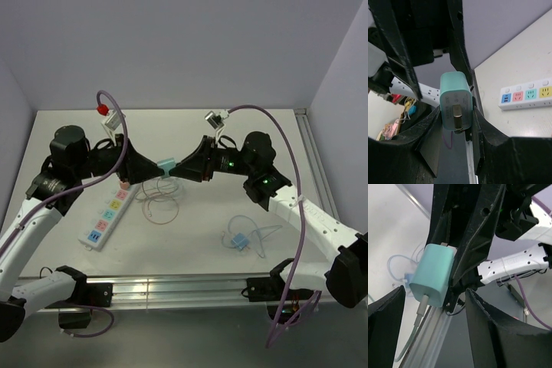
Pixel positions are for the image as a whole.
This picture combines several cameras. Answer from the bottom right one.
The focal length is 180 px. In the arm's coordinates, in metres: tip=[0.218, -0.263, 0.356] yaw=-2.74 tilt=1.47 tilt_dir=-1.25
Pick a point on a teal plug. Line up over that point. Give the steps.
Teal plug: pixel (432, 274)
Spot straight below the gripper: (435, 291)
Error right in the picture ≈ -0.010 m
Error up in the picture ≈ 0.010 m
Picture right, in the arm's axes = (cos(yaw), sin(yaw)) = (cos(-2.74), sin(-2.74)) = (-0.920, -0.391)
Picture up, in the arm's axes = (-sin(yaw), cos(yaw)) = (0.391, -0.920)
Move = error right × picture right + error up × picture up = -0.010 × (-0.920, -0.391) + 0.010 × (0.391, -0.920) = (0.013, -0.005) m
Target = tip + move = (0.218, -0.263) + (0.013, -0.005) = (0.231, -0.268) m
Length of the move = √(0.013² + (-0.005)²) = 0.014 m
Lined up before moving (within 0.02 m)? 0.014 < 0.02, so yes
